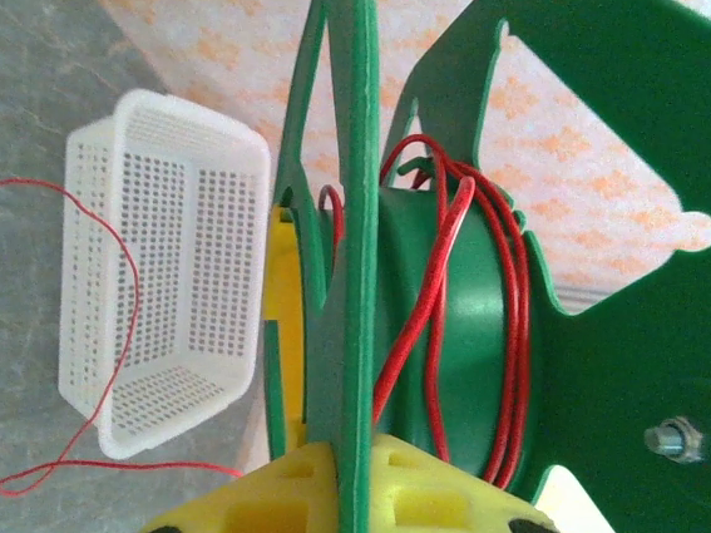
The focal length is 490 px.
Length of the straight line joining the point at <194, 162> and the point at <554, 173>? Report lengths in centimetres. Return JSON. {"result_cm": 45.8}
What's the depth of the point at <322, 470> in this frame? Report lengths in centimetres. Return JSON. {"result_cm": 7.6}
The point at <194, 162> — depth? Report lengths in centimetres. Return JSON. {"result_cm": 65.3}
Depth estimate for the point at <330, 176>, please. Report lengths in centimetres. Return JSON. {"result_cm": 73.8}
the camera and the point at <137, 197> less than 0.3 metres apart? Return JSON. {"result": false}
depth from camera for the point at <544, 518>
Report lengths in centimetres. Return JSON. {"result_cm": 6.3}
